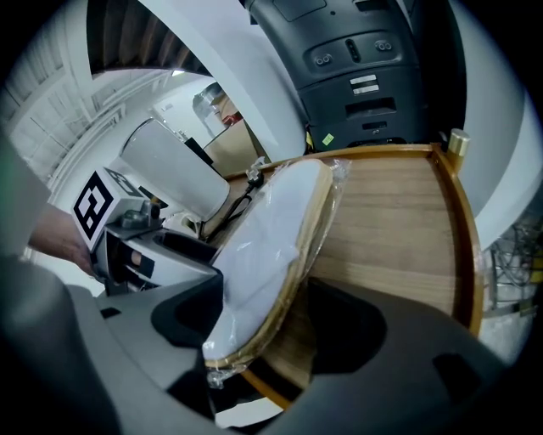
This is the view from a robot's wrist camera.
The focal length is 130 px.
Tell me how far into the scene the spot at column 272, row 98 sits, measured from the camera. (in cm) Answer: About 50.6 centimeters.
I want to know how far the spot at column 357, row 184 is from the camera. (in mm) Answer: About 133 millimeters.
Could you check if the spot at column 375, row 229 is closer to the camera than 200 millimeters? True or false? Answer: True.
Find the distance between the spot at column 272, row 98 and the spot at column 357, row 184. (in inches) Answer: About 26.5 inches.
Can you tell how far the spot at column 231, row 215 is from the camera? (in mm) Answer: About 248 millimeters.
